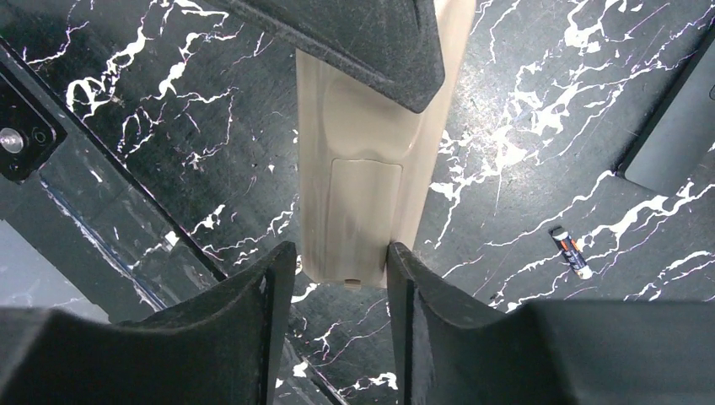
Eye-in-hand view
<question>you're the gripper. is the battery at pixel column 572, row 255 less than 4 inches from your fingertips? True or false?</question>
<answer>False</answer>
